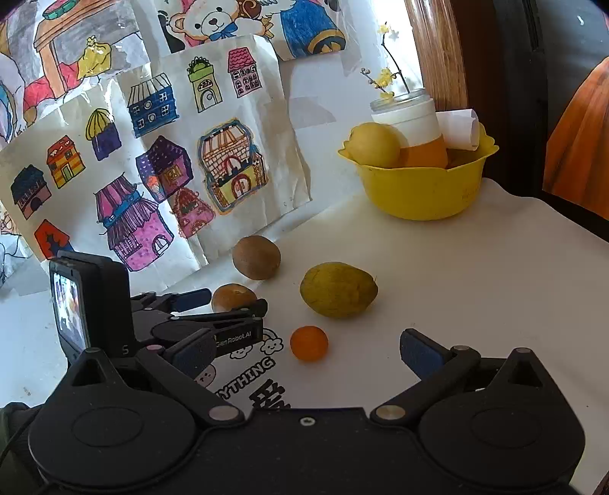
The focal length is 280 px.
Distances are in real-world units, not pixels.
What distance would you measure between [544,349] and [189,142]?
16.71 inches

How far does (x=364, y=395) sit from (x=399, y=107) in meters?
0.306

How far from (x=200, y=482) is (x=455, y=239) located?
351 mm

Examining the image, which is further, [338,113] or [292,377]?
[338,113]

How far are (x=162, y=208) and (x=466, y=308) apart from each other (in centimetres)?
34.4

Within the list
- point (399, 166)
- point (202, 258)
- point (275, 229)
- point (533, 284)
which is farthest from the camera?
point (275, 229)

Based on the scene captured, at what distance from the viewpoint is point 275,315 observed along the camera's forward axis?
30.9 centimetres

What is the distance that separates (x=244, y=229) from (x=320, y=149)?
0.537 ft

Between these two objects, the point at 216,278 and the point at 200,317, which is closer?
the point at 200,317

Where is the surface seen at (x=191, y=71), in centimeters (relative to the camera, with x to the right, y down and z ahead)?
(-13.0, -21.4, 24.7)

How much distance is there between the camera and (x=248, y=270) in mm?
340

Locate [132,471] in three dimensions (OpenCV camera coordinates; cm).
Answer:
(-3.1, 3.7, 3.3)

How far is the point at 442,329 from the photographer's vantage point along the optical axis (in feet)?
0.779

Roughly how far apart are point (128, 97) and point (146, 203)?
12.5 cm

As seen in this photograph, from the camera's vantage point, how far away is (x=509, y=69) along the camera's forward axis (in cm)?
36.5

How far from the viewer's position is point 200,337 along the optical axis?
11.3cm

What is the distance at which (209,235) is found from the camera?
13.51 inches

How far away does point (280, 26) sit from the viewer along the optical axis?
0.907 feet

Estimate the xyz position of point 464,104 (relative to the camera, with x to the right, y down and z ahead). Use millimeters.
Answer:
(240, -242, 337)

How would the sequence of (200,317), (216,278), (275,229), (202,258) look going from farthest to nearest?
(275,229) > (216,278) > (202,258) > (200,317)

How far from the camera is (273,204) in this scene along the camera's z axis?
387 mm

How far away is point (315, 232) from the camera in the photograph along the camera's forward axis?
1.322 ft
